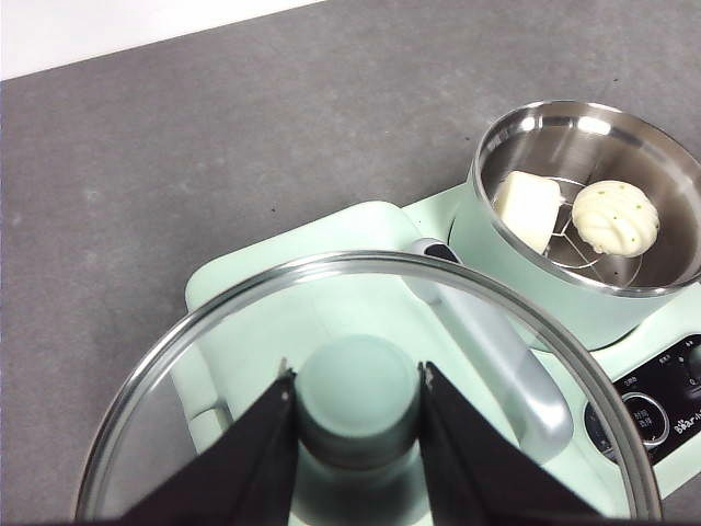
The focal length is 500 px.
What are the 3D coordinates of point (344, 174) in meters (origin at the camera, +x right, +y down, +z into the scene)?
(-0.014, -0.088, 0.490)

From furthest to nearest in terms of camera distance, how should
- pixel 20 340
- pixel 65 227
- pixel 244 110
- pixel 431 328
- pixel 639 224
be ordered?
pixel 244 110 → pixel 65 227 → pixel 20 340 → pixel 639 224 → pixel 431 328

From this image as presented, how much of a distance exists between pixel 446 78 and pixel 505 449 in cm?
56.0

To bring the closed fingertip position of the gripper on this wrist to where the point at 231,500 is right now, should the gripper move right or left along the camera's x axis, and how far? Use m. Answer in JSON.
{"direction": "left", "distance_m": 0.020}

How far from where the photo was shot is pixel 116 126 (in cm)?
50.4

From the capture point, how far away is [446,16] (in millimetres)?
646

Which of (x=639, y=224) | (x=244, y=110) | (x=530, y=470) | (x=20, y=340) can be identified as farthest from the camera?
(x=244, y=110)

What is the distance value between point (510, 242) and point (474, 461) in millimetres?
226

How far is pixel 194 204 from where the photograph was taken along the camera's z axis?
45.9 centimetres

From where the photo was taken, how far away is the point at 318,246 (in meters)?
0.339

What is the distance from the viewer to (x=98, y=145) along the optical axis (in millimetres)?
489

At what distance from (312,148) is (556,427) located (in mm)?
355

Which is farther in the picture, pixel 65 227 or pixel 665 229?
pixel 65 227

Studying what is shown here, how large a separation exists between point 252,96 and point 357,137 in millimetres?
127

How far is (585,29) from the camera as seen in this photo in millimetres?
651

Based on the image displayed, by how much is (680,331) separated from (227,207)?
0.380m

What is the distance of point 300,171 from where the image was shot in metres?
0.489

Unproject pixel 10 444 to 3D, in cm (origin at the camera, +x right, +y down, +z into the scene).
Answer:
(-23.7, 12.3, 33.8)

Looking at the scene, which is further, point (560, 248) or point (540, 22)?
point (540, 22)

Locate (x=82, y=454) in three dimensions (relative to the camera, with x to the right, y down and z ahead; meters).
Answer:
(-0.187, 0.129, 0.339)

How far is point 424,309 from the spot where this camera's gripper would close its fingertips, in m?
0.198

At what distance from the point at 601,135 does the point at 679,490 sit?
0.817 feet

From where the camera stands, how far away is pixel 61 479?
1.081 feet

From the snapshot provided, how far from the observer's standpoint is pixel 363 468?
10.1cm

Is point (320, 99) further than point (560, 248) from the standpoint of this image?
Yes

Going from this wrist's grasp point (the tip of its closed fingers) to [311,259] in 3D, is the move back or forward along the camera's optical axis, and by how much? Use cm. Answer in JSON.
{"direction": "forward", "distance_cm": 5.8}

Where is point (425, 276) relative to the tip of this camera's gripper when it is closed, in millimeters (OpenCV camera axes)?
(24, -25, 63)
